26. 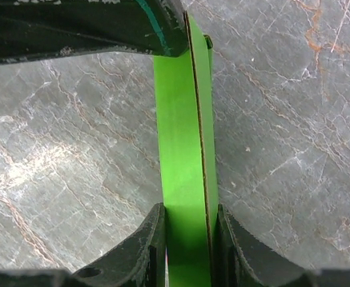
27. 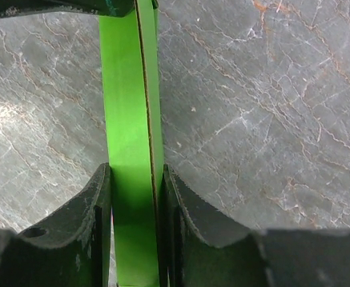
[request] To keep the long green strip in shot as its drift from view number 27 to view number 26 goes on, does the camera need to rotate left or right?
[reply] right
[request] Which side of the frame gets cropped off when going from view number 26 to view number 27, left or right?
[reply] left
